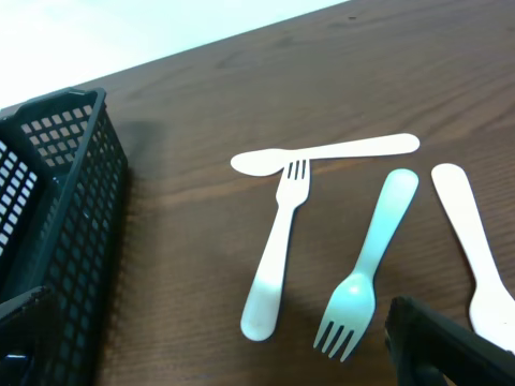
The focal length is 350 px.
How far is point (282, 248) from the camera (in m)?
0.260
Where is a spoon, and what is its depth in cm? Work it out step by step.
Pixel: (261, 162)
Edges: (233, 167), (418, 140)
Apparent size = √((418 - 233)² + (167 - 140)²) = 187 px
Real size ≈ 16.4 cm
Distance from the camera = focal length · real size / apparent size = 350 · 16.4 / 187 = 30.7 cm
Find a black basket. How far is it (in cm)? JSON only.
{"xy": [15, 234], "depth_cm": 33.3}
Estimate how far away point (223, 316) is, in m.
0.236
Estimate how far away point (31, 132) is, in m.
0.363
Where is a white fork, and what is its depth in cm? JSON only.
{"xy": [497, 316], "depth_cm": 19.1}
